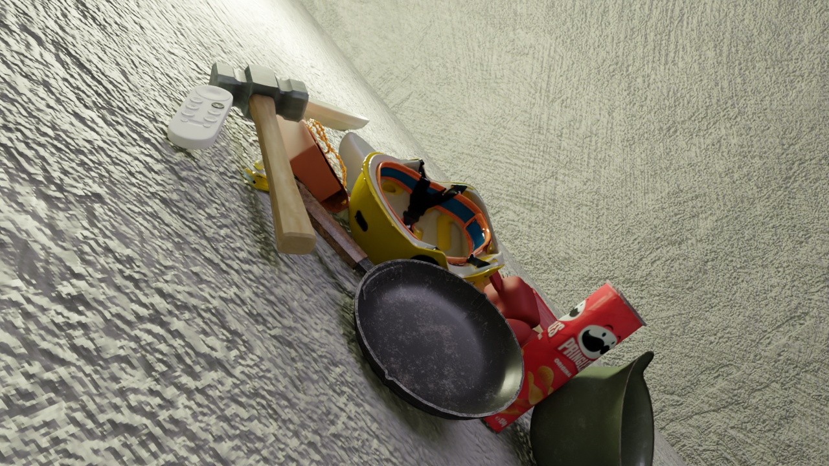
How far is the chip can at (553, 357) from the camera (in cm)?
75.9
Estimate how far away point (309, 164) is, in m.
0.80
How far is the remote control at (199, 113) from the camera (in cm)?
61.0
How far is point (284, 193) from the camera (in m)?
0.64
